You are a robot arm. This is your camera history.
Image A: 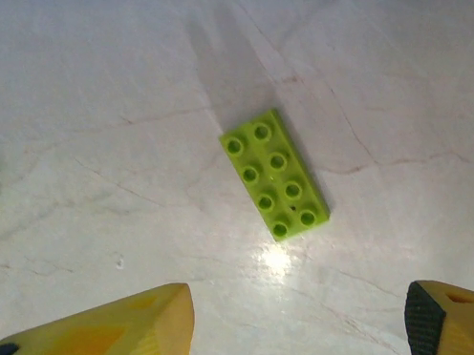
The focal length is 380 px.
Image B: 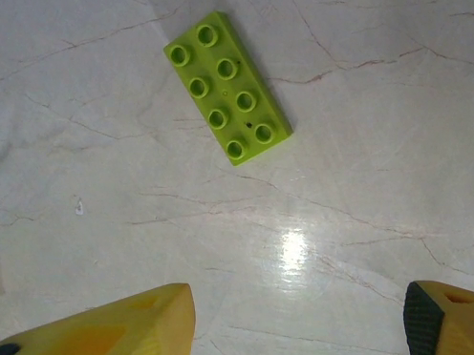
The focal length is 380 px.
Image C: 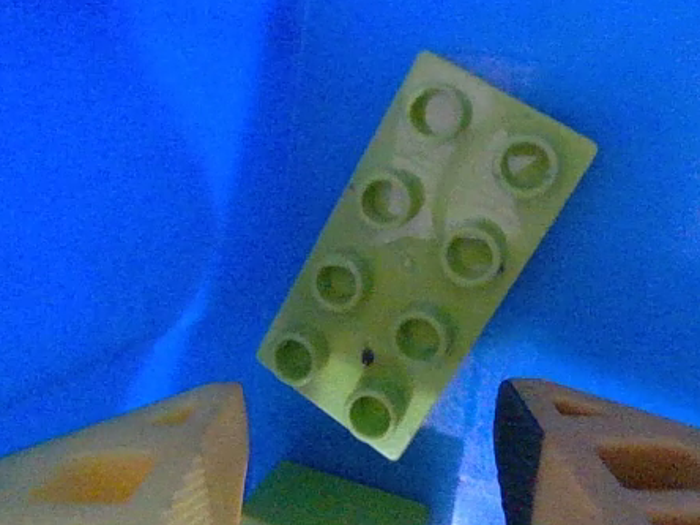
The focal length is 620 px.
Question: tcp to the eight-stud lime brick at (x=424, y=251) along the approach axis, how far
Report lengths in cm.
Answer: 1.8 cm.

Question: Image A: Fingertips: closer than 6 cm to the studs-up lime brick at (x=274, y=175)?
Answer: No.

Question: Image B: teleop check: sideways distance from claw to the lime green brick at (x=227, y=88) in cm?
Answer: 3.1 cm to the left.

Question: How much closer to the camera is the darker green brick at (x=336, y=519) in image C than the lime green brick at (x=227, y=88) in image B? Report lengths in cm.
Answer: 5.8 cm.

